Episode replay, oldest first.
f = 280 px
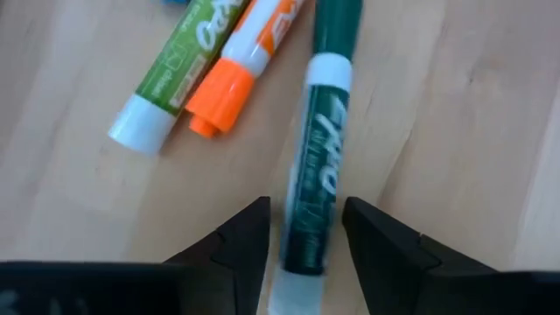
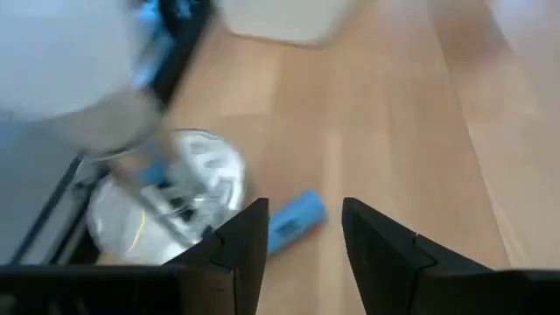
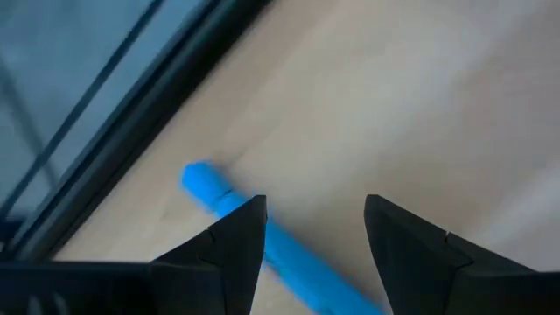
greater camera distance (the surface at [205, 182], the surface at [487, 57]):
the surface at [205, 182]
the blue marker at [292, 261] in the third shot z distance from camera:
13 cm
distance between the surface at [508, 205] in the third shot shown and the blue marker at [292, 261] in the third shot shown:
9 cm
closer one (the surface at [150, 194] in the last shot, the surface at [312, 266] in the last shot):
the surface at [312, 266] in the last shot
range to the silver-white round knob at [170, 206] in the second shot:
16 cm
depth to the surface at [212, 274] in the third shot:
7 cm
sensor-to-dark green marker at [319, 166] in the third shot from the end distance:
9 cm
